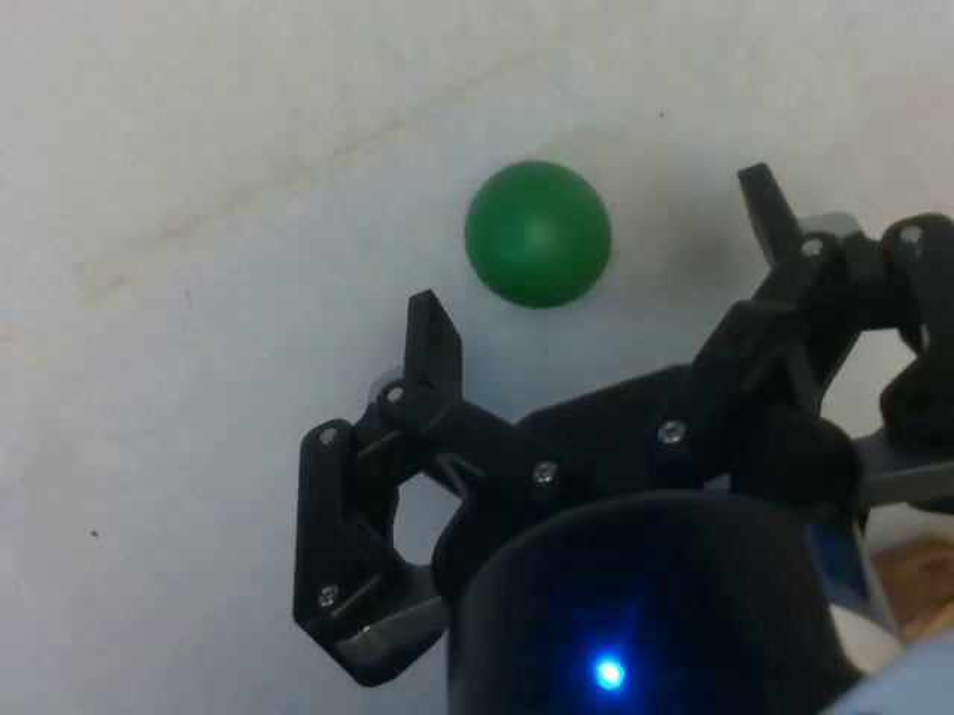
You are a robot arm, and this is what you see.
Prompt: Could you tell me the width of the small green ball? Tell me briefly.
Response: Side to side, the width of the small green ball is about 41 mm.

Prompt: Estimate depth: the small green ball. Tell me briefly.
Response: The estimated depth of the small green ball from the camera is 250 mm.

